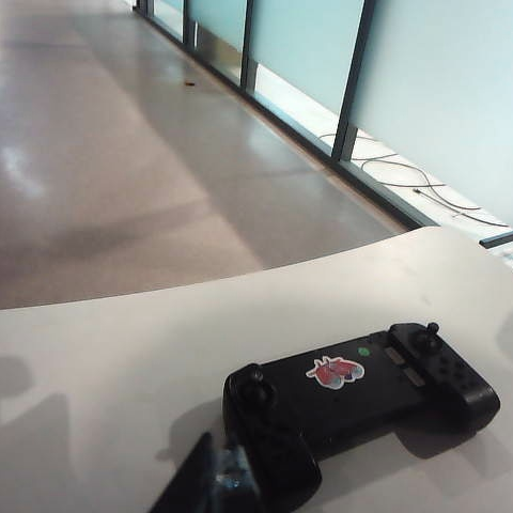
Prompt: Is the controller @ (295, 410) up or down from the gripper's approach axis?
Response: down

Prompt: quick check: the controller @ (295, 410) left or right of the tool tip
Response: right

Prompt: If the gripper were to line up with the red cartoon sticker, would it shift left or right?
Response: right

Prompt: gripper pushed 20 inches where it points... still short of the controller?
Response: no

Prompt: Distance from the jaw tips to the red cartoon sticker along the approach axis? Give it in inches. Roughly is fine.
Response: roughly 10 inches

